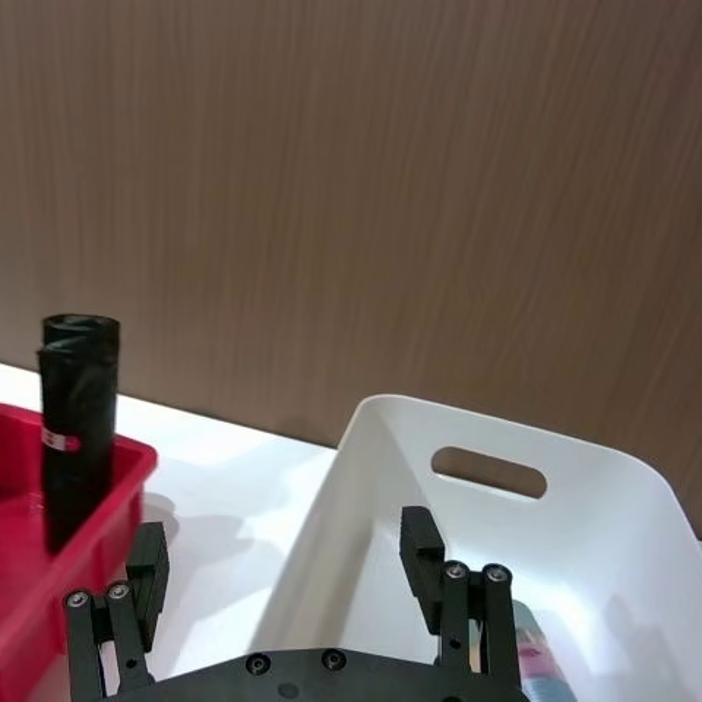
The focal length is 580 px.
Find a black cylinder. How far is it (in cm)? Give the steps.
Location: (79, 351)
Opposite edges: (43, 433), (113, 433)
Apparent size = 113 - 43 = 70 px
Physical size: about 4.2 cm
Depth = focal length * physical size / apparent size = 580 * 4.2 / 70 = 34.8 cm
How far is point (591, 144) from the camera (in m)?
0.387
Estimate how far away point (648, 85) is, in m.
0.365
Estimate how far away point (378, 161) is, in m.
0.433
